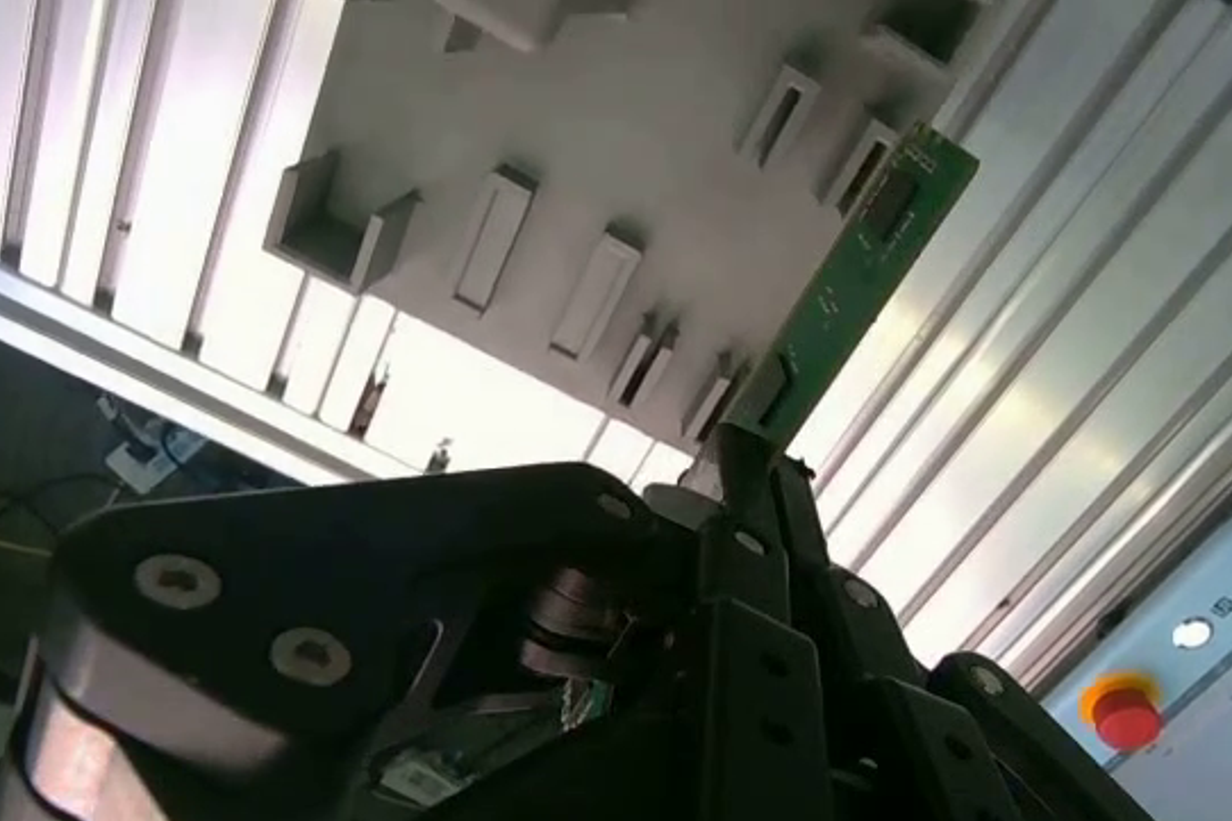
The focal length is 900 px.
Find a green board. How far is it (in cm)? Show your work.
Pixel: (926, 176)
Edges: (757, 427), (947, 142)
Size in pixels = sqrt((947 - 757)**2 + (427 - 142)**2) = 343 px
Actual size ~ 6.1 cm
Distance from the camera = focal length * actual size / size in pixels = 900 * 6.1 / 343 = 16.0 cm
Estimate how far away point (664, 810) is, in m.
0.08
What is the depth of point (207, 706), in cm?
6.8
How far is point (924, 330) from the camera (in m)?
0.38
